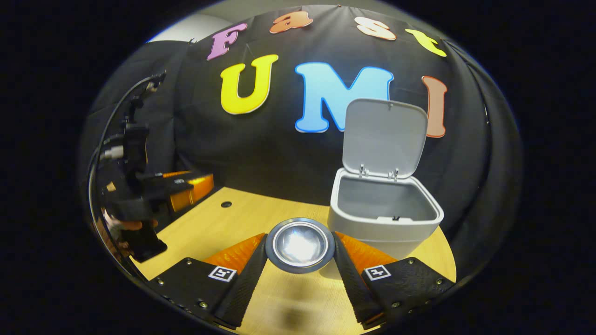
Say which is more distant from the camera: the spot at (389, 145) or the spot at (247, 155).

the spot at (247, 155)

How far does the camera sit from the spot at (371, 197)?

35.5 centimetres

Identify whichever of the spot at (260, 231) and the spot at (379, 143) lies farther from the camera.

the spot at (260, 231)

From this vantage point, how far off is the spot at (390, 245)?

18.1 centimetres

camera to the spot at (396, 201) distance pls

33.1 centimetres

